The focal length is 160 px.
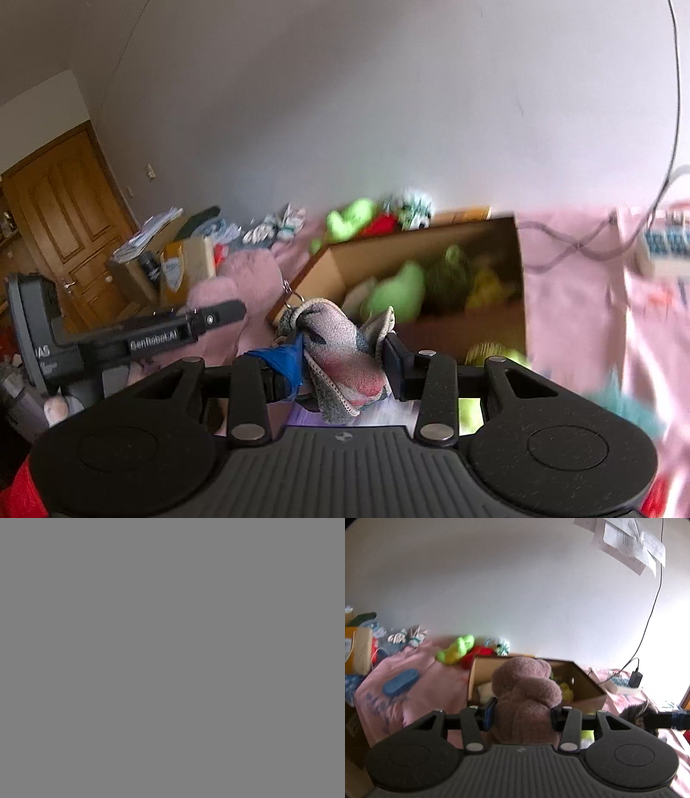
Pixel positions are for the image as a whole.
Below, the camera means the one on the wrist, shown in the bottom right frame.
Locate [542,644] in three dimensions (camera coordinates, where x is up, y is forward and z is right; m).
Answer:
(0.076, 0.747, 0.092)

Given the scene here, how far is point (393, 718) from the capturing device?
30.7 cm

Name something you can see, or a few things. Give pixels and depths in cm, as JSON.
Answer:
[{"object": "open box", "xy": [586, 681], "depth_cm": 44.1}]

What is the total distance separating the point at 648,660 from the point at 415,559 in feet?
4.76

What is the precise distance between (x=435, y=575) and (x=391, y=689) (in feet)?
1.83

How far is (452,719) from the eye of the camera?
8.8 cm

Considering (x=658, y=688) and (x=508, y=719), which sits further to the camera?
(x=658, y=688)

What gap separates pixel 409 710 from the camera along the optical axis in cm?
33.2

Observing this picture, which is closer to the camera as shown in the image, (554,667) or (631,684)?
(554,667)

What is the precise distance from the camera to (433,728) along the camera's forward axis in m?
0.07

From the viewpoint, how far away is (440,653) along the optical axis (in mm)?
594

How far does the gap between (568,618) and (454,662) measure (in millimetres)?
526

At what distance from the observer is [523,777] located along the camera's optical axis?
4.4cm

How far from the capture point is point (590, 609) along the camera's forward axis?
0.68 meters

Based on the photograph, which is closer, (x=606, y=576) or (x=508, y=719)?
(x=508, y=719)

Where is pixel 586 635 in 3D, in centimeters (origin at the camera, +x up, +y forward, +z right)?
(12.2, 72.3, 30.5)

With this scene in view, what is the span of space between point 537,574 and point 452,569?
39.2 cm

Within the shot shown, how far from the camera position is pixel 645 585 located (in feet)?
1.97
